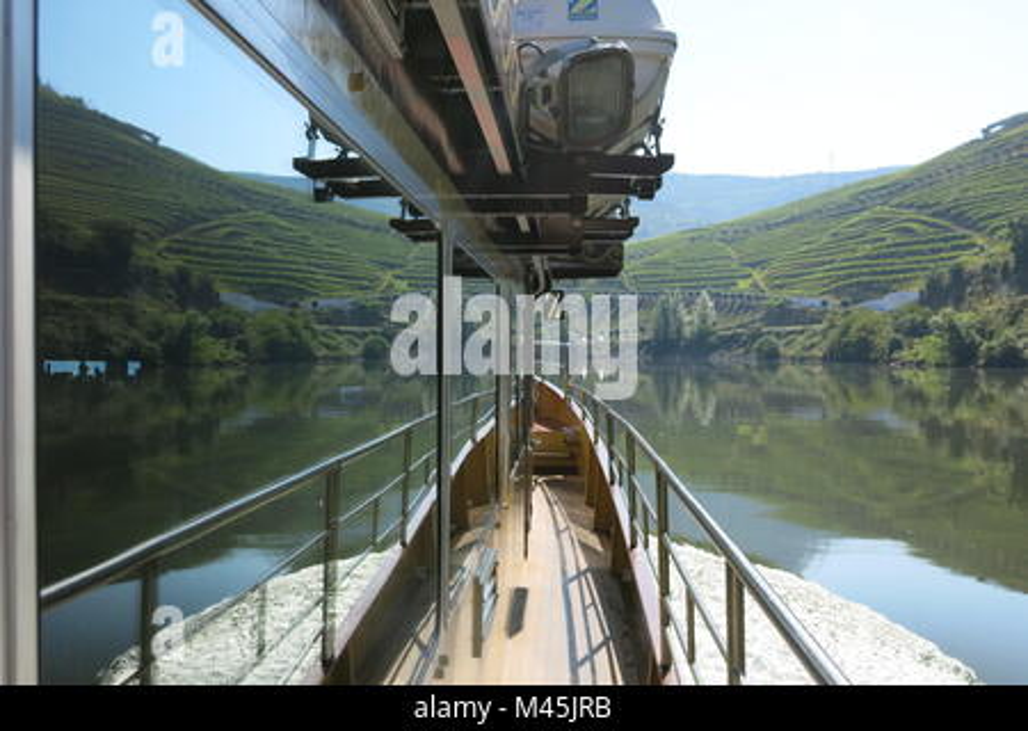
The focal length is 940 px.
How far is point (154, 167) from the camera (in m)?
1.39
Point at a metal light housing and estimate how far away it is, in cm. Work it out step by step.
Location: (581, 97)
Endpoints: (531, 140), (631, 53)
Span in pixels = sqrt((631 - 531)**2 + (140 - 53)**2) = 133 px
Real span ~ 38.0 cm
Distance from the camera = focal length * real span / span in pixels = 940 * 38.0 / 133 = 268.6 cm
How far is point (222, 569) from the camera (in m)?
1.73
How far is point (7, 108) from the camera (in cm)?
109.4
